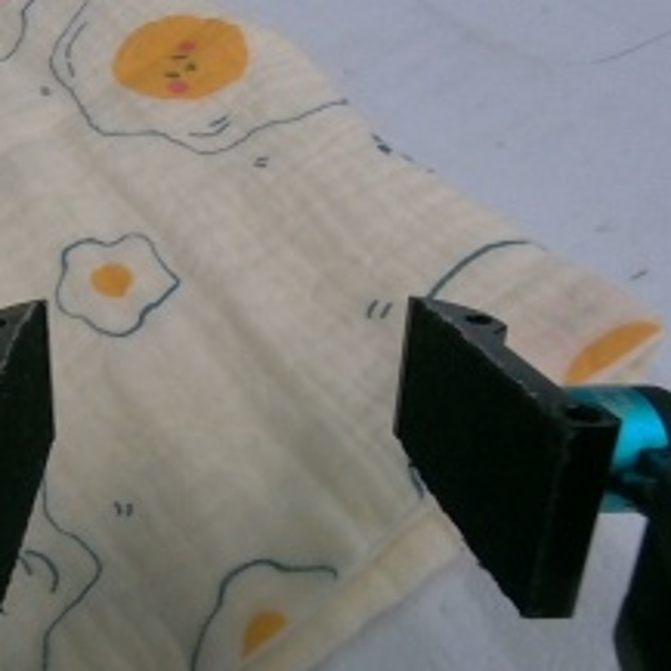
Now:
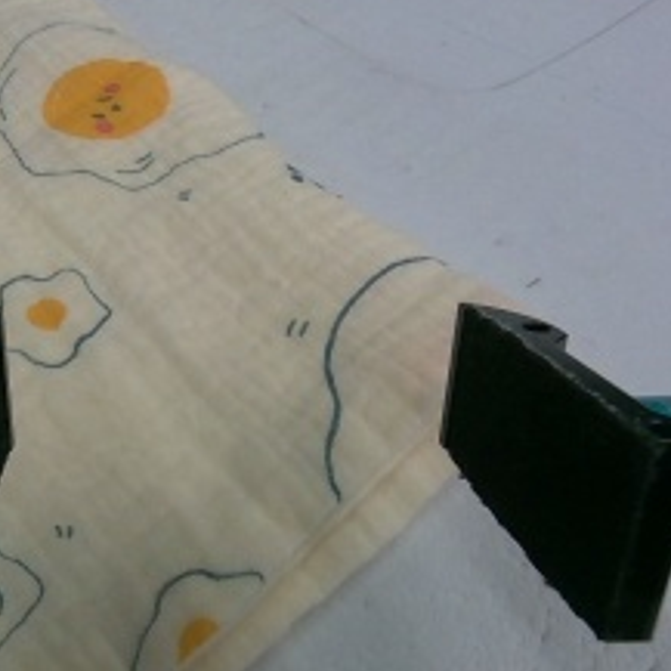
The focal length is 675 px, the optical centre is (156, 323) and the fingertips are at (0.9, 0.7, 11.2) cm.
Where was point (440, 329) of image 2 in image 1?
[539, 318]
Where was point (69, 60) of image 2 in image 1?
[142, 15]
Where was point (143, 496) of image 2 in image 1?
[208, 477]
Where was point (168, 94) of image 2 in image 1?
[247, 54]
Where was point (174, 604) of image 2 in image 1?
[239, 595]
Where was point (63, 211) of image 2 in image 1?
[131, 174]
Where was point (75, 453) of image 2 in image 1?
[137, 427]
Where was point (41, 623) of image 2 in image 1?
[98, 602]
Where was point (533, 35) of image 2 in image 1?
[646, 4]
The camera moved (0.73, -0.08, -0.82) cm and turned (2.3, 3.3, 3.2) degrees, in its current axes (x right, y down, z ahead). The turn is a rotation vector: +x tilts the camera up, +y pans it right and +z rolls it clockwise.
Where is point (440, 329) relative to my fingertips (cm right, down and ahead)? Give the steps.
In image 1: (539, 318)
Lens distortion: small
With the camera's turn undone = (539, 318) rotated by (-2.3, -3.3, -3.2) degrees = (489, 325)
Disparity in x = 489 - 440 = 49 px
Pixels from centre = 489 - 156 = 333 px
Depth = (focal length * move right - pixels from centre * move ahead) / disparity = (675 * 0.73 - 333 * (-0.82)) / 49 = (492.75 - (-273.06)) / 49 = 765.81 / 49 = 15.6 cm
Right of the camera = (x - centre x) * depth / focal length = (440 - 156) * 15.6 / 675 = 6.6 cm
Down from the camera = (y - centre y) * depth / focal length = (329 - 323) * 15.6 / 675 = 0.1 cm
Offset = (right, down, depth) - fingertips = (6.6, 0.1, 15.6) - (0.9, 0.7, 11.2) = (5.7, -0.6, 4.4) cm
Would the fingertips close on that exact spot? no
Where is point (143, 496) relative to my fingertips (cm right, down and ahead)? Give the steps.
In image 1: (208, 477)
Lens distortion: small
With the camera's turn undone = (208, 477) rotated by (-2.3, -3.3, -3.2) degrees = (179, 503)
Disparity in x = 179 - 143 = 36 px
Pixels from centre = 179 - 156 = 23 px
Depth = (focal length * move right - pixels from centre * move ahead) / disparity = (675 * 0.73 - 23 * (-0.82)) / 36 = (492.75 - (-18.86)) / 36 = 511.61 / 36 = 14.2 cm
Right of the camera = (x - centre x) * depth / focal length = (143 - 156) * 14.2 / 675 = -0.3 cm
Down from the camera = (y - centre y) * depth / focal length = (496 - 323) * 14.2 / 675 = 3.6 cm
Offset = (right, down, depth) - fingertips = (-0.3, 3.6, 14.2) - (0.9, 0.7, 11.2) = (-1.2, 2.9, 3.0) cm
Would the fingertips close on that exact spot? no
